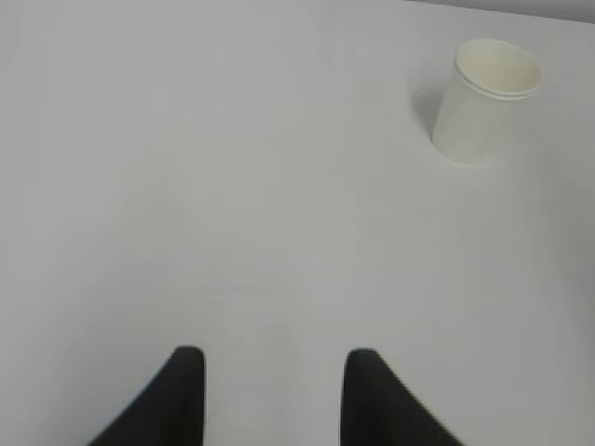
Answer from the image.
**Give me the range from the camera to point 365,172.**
Around 50.6cm.

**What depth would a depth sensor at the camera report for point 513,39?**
The depth is 68.1cm.

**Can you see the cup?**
yes

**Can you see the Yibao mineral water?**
no

